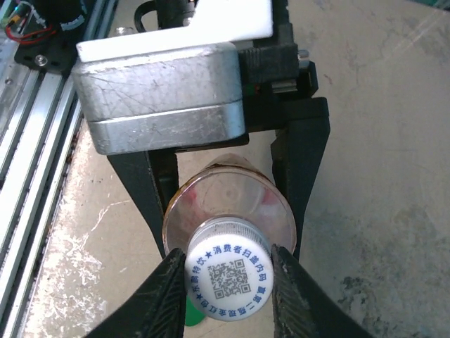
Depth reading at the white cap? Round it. About 3 inches from the camera.
